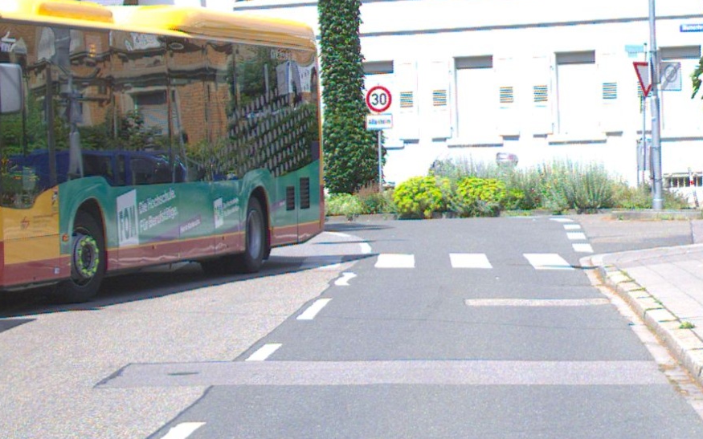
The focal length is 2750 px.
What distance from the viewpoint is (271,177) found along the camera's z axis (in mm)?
32940

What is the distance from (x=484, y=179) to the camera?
5718 centimetres

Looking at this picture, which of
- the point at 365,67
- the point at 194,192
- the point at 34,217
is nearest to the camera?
the point at 34,217

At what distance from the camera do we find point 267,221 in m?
32.9

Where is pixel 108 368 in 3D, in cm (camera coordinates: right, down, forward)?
(-168, 103, 1920)

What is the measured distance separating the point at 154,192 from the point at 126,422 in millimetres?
13538

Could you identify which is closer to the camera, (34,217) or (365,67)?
(34,217)

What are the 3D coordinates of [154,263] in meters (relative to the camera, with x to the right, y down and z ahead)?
(-2.05, 0.45, 28.84)

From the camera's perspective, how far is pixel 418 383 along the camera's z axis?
17686 millimetres

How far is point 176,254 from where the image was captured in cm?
2952

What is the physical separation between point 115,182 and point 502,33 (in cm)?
3727

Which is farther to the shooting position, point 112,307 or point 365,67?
point 365,67

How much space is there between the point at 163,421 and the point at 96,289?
12344 millimetres

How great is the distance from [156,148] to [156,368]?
11.0 meters

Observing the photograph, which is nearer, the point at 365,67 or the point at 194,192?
the point at 194,192

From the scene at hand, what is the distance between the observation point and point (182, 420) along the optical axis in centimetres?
1540

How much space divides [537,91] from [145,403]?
47.9 meters

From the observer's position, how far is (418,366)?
19082 millimetres

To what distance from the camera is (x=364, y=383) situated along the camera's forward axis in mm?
17670

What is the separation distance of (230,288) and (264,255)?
3.77 m

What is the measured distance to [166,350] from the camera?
2089cm

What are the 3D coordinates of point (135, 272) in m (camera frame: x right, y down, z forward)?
(-2.19, 0.53, 28.18)

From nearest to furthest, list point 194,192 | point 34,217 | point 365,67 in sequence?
point 34,217 < point 194,192 < point 365,67
